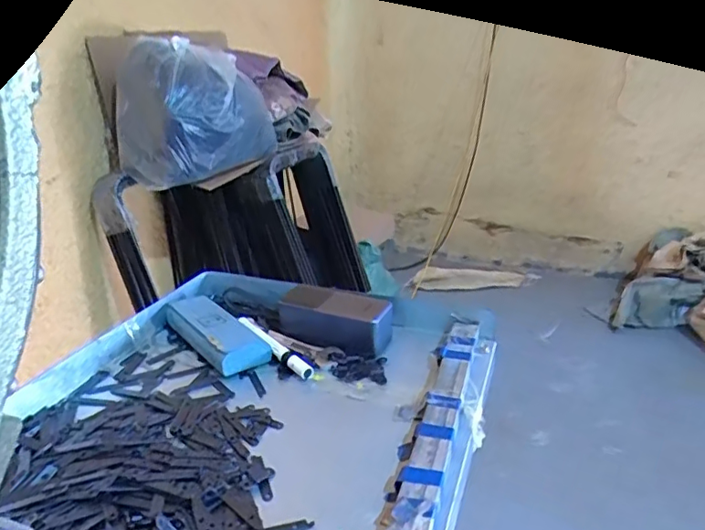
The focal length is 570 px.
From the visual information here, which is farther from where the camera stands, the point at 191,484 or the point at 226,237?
the point at 226,237

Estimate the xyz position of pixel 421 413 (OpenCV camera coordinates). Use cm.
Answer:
(6.5, 13.9, 53.8)

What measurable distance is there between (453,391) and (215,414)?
0.752ft

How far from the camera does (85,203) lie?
1.455m

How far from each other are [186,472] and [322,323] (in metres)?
0.242

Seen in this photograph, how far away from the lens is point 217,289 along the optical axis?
0.777 metres

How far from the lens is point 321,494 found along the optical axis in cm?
45.9

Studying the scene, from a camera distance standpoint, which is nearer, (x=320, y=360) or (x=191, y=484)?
(x=191, y=484)

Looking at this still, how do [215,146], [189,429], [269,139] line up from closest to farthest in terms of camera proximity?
[189,429], [215,146], [269,139]

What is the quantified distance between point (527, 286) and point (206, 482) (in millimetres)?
2300

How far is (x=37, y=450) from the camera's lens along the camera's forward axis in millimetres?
495

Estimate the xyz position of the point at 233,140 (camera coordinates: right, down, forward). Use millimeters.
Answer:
(-287, -301, 1383)

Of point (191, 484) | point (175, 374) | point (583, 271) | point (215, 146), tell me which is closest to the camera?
point (191, 484)

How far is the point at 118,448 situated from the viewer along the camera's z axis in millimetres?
493

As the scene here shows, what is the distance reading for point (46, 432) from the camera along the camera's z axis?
1.707 feet

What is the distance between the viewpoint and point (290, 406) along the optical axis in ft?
1.859

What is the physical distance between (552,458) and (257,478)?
1.429 meters

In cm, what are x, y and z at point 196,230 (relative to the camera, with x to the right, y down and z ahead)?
(-46.4, -10.2, 171.0)

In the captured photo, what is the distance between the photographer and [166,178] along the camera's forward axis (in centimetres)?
136.1

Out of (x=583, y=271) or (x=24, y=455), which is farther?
(x=583, y=271)

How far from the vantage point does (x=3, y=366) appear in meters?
0.184

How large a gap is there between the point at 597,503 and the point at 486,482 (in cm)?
31.2

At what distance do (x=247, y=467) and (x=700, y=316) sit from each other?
7.220 feet
